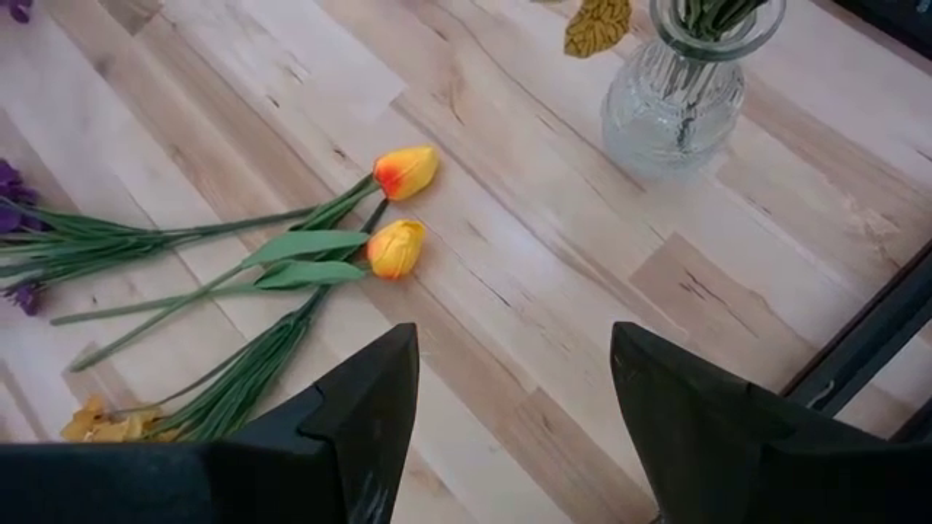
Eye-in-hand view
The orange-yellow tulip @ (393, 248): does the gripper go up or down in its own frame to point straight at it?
down
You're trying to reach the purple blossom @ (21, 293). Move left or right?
left
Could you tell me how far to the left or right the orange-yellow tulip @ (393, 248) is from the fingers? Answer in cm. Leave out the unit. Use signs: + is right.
-6.0
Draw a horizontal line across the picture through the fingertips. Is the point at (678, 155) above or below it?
Above
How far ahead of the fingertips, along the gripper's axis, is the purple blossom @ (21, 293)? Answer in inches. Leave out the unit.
9.4
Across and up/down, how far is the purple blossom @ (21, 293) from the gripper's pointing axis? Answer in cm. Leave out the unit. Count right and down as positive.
-36.7, 9.6
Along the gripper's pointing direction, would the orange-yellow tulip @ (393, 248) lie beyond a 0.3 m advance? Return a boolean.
False
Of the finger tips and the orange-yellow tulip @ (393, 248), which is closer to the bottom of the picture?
The finger tips
